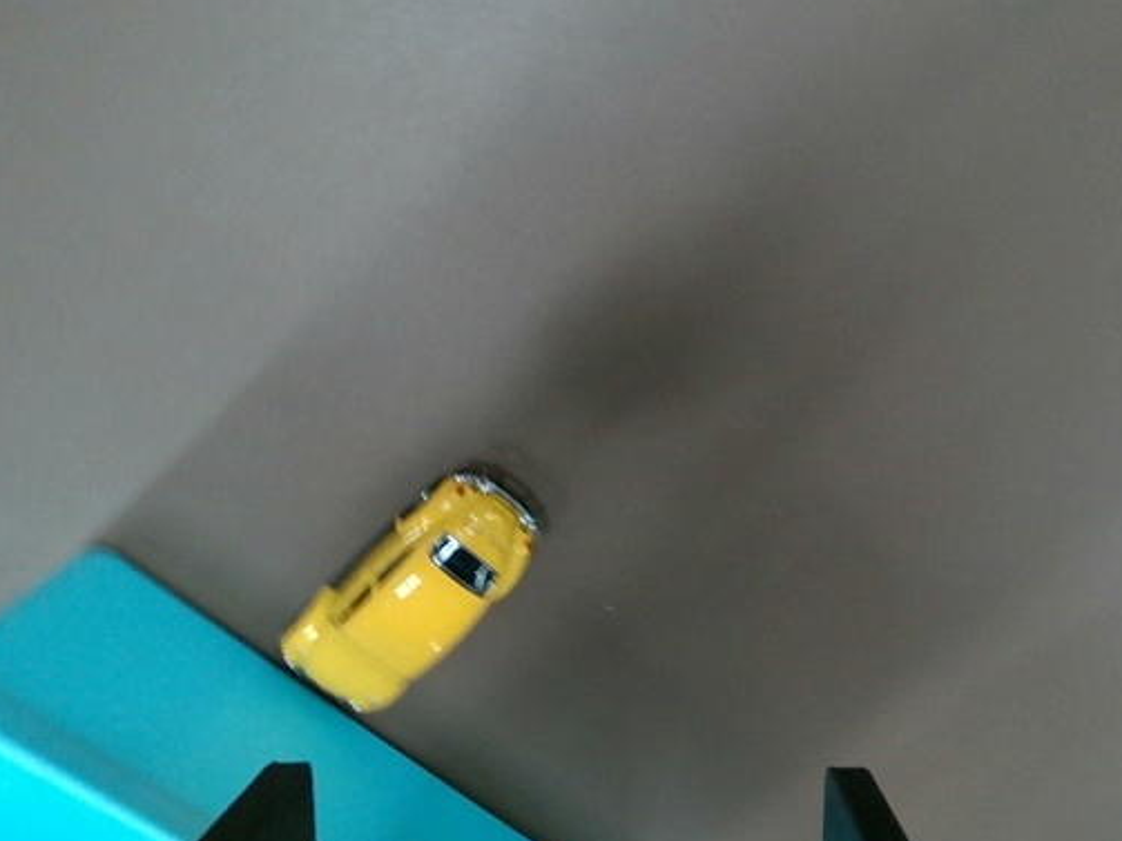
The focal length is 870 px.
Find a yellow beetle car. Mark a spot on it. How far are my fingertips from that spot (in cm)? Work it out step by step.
Where the fingertips would meet: pixel (572, 782), depth ≈ 16.4 cm
Yellow beetle car: pixel (413, 596), depth ≈ 30.4 cm
Forward = object depth - fingertip depth = 30.4 - 16.4 = 14.0 cm
Right of the fingertips ≈ -6.5 cm
Down from the fingertips ≈ -1.3 cm
Distance = sqrt(forward^2 + right^2 + down^2) = sqrt(14.0^2 + (-6.5)^2 + (-1.3)^2) = 15.5 cm
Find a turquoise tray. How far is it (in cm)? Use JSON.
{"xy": [175, 793], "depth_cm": 26.3}
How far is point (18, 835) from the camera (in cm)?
36.5
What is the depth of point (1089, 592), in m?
0.365
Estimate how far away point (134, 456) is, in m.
0.308
